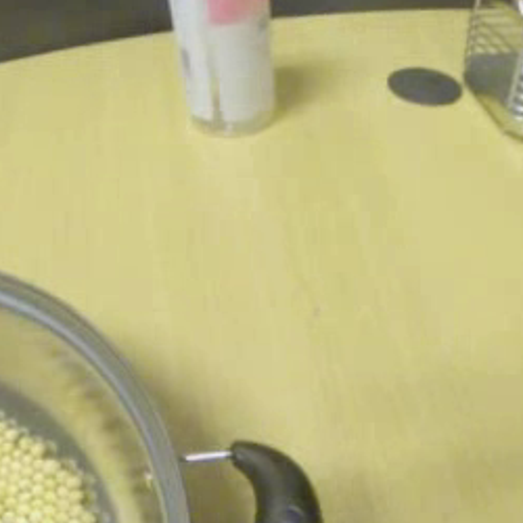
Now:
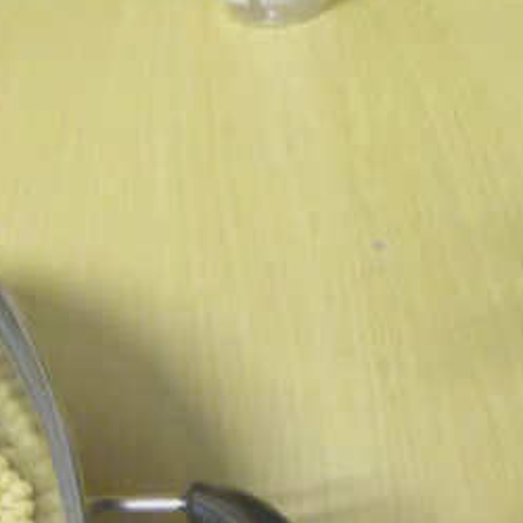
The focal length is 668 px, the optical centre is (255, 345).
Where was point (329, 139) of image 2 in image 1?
[280, 231]
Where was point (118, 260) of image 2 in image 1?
[129, 320]
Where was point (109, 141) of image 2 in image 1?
[110, 227]
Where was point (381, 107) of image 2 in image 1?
[317, 207]
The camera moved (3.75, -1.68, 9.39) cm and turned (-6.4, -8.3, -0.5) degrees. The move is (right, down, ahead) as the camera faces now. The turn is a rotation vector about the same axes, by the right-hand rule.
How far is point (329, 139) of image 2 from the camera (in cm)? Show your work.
Same point in image 1: (280, 231)
Lens distortion: too large to triangulate
Depth ≈ 26.8 cm
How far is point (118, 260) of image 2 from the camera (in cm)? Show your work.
Same point in image 1: (129, 320)
Lens distortion: too large to triangulate
Depth ≈ 25.1 cm
